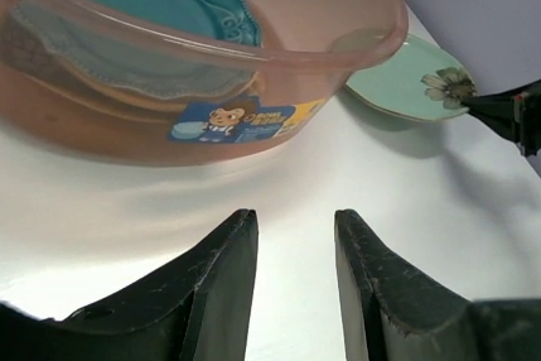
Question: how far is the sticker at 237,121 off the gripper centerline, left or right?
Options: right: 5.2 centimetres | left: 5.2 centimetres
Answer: left: 5.2 centimetres

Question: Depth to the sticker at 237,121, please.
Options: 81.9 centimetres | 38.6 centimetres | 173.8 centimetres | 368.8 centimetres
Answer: 38.6 centimetres

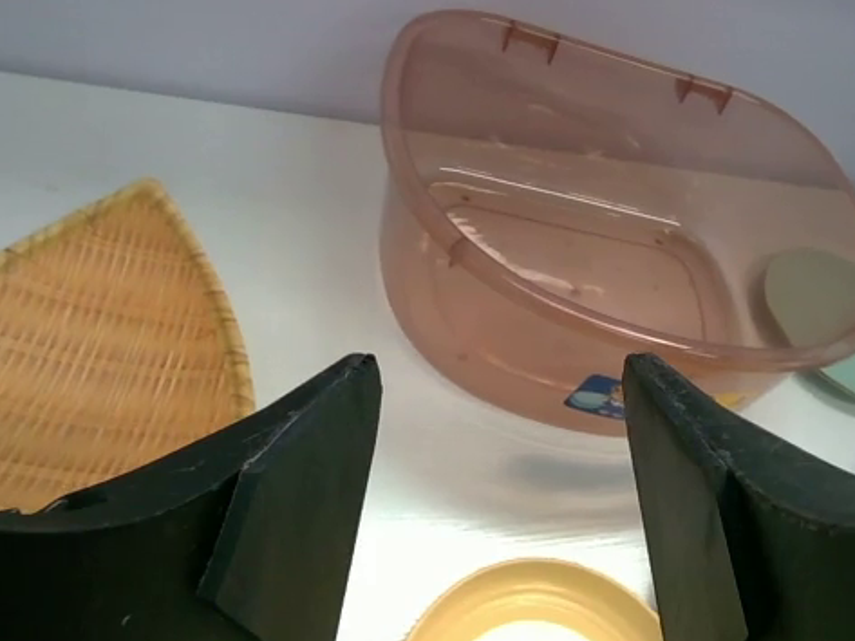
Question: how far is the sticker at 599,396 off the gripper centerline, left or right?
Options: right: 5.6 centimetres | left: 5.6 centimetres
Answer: right: 5.6 centimetres

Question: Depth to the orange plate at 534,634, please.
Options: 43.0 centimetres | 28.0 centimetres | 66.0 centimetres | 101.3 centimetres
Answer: 43.0 centimetres

